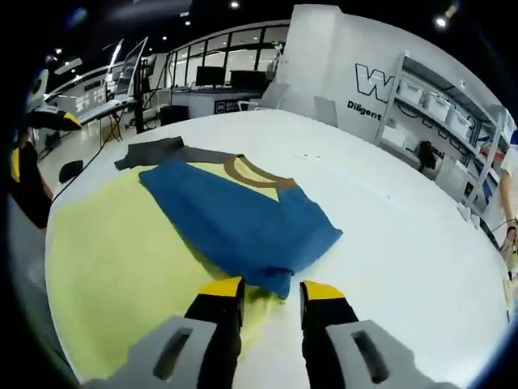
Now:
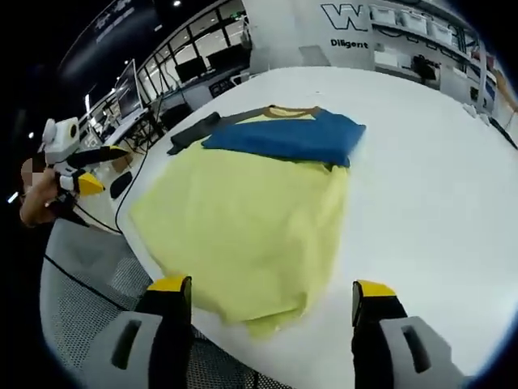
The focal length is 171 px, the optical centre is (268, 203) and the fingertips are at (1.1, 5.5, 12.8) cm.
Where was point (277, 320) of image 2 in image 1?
out of view
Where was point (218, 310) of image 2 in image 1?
out of view
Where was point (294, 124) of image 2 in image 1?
[245, 197]
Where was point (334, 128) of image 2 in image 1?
[295, 225]
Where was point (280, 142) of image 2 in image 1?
[211, 220]
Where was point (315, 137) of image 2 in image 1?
[260, 233]
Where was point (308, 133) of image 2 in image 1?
[254, 222]
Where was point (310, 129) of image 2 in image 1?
[261, 214]
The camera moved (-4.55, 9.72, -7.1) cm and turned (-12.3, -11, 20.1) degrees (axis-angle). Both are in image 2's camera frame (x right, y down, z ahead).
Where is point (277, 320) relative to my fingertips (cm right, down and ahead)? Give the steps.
In image 1: out of view, so can't triangulate
Estimated depth: about 12.4 cm
Right of the camera: about 0.7 cm
Down from the camera: about 10.2 cm
From the fingertips = (right, down, depth) - fingertips = (0.7, 10.2, 12.4) - (1.1, 5.5, 12.8) = (-0.4, 4.7, -0.4) cm
Between the fingers? no
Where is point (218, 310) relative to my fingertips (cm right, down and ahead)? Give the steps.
In image 1: out of view, so can't triangulate
Estimated depth: about 13.9 cm
Right of the camera: about -5.0 cm
Down from the camera: about 10.6 cm
From the fingertips = (right, down, depth) - fingertips = (-5.0, 10.6, 13.9) - (1.1, 5.5, 12.8) = (-6.1, 5.1, 1.1) cm
Between the fingers? no
